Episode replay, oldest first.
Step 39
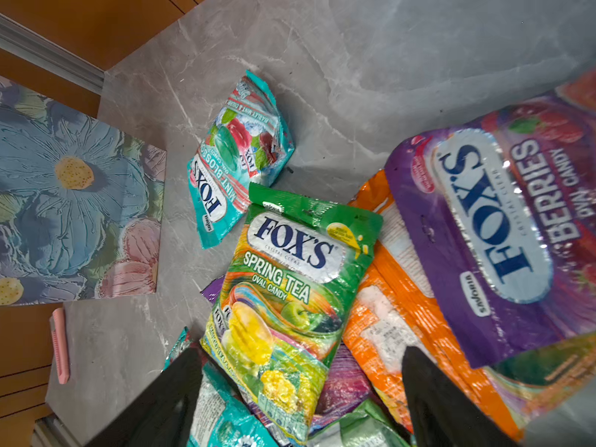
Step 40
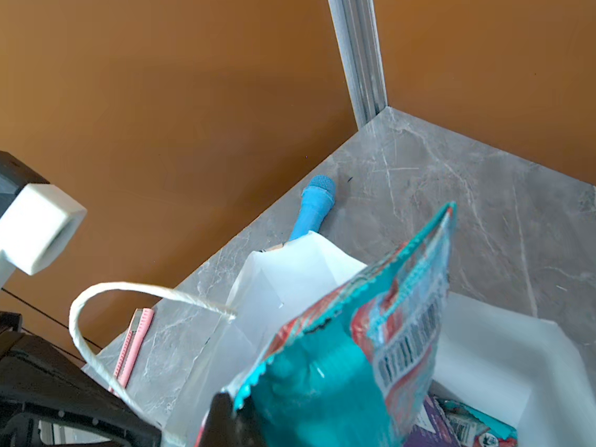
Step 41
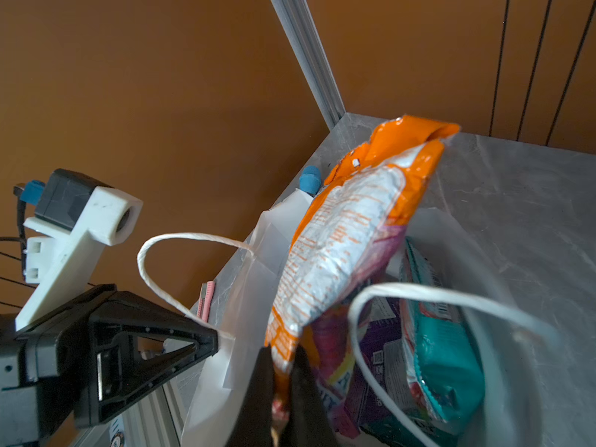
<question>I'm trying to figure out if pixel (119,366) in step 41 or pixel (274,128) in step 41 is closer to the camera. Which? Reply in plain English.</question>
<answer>That would be pixel (119,366) in step 41.</answer>
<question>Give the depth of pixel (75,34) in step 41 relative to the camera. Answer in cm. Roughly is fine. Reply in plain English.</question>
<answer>Maybe 32 cm.</answer>
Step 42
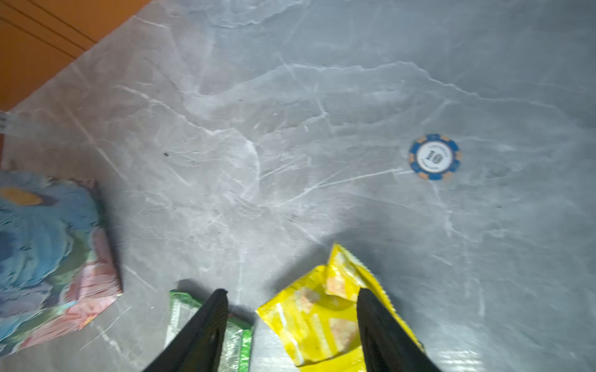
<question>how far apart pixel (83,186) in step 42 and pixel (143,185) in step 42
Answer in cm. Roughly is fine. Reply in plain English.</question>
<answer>It comes to 11 cm.</answer>
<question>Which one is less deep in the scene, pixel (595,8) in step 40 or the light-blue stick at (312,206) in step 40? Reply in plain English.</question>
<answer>Pixel (595,8) in step 40, by the look of it.</answer>
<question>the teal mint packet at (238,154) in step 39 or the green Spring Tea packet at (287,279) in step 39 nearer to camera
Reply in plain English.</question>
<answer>The green Spring Tea packet is closer.</answer>
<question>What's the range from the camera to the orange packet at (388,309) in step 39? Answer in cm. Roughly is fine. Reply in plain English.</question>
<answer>17 cm or so.</answer>
